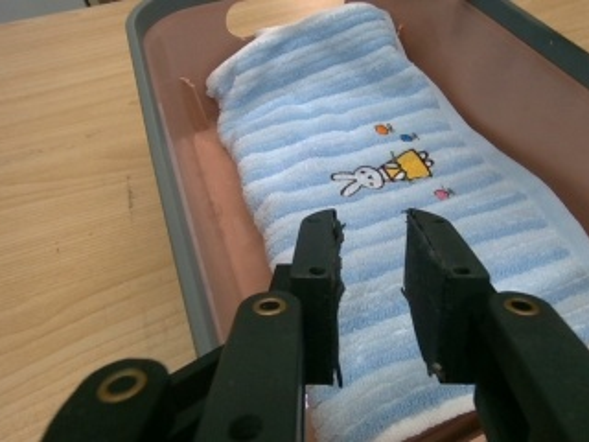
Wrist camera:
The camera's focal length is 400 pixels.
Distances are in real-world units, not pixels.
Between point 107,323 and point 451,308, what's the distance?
around 0.190 m

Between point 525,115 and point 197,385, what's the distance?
around 0.220 m

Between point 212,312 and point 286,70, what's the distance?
around 0.192 m

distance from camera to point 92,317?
around 0.216 m

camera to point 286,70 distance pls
around 0.265 m

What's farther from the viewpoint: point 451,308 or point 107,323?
point 107,323

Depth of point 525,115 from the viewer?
around 0.210 m

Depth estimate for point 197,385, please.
around 0.068 m

